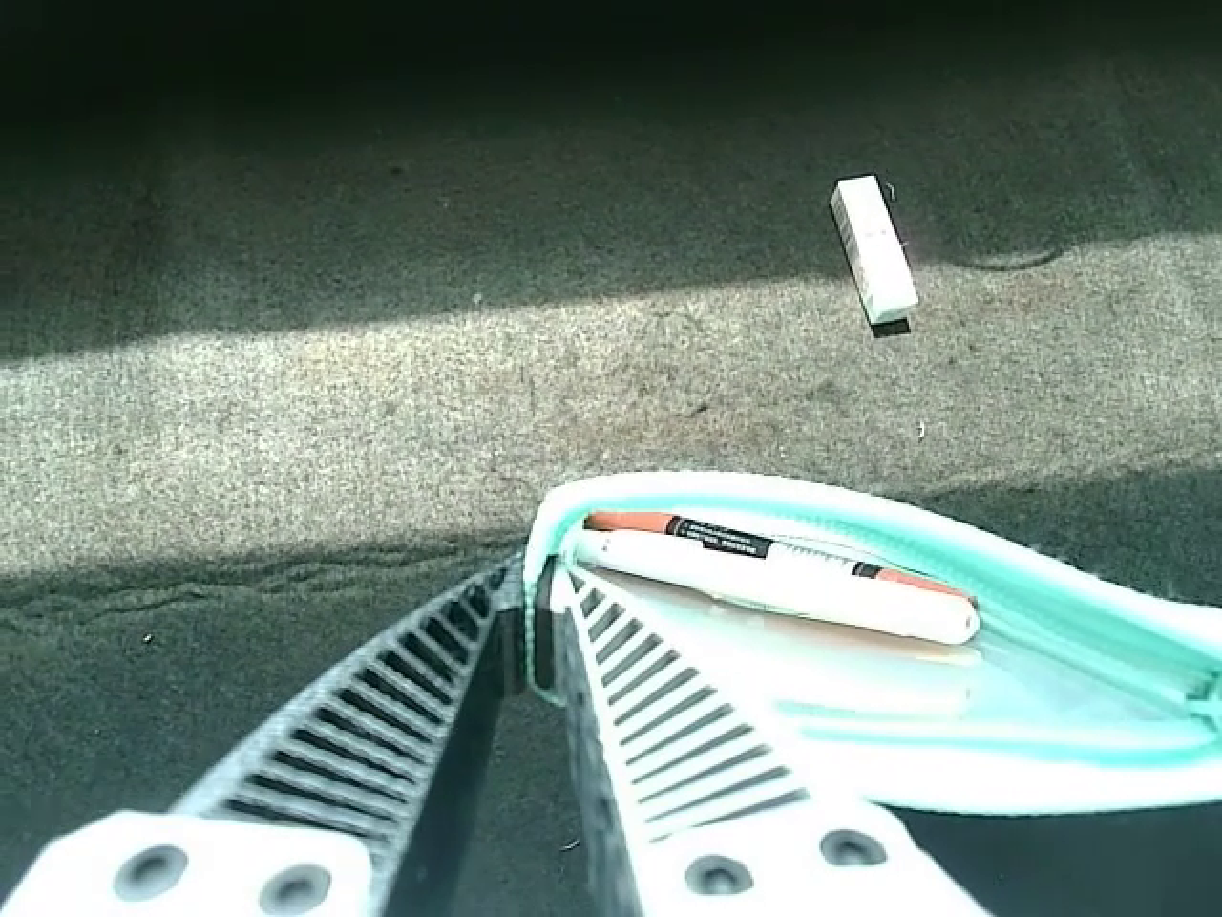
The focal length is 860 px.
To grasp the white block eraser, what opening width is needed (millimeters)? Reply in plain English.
Width-wise, the white block eraser comes in at 20 mm.
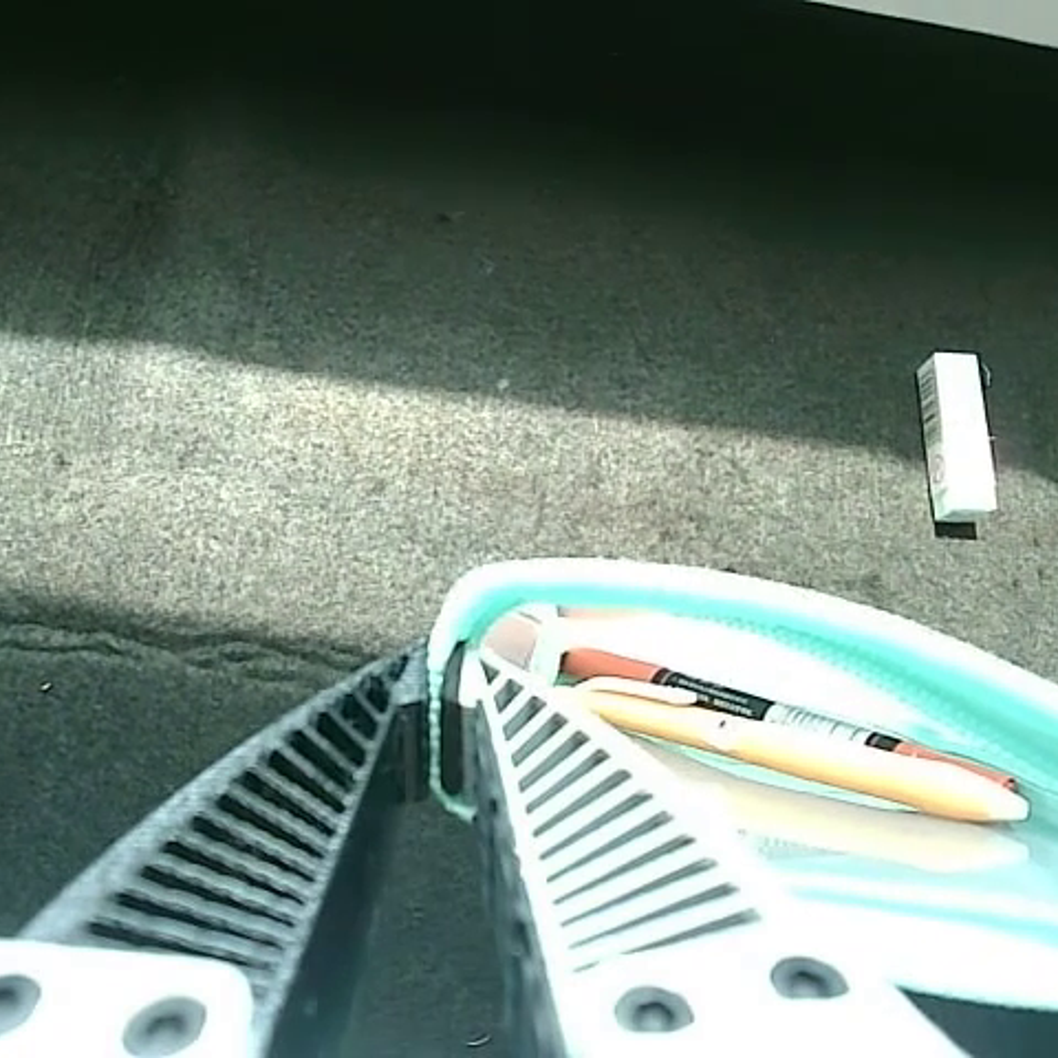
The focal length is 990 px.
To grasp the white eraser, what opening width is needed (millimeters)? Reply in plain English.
Width-wise, the white eraser comes in at 22 mm.
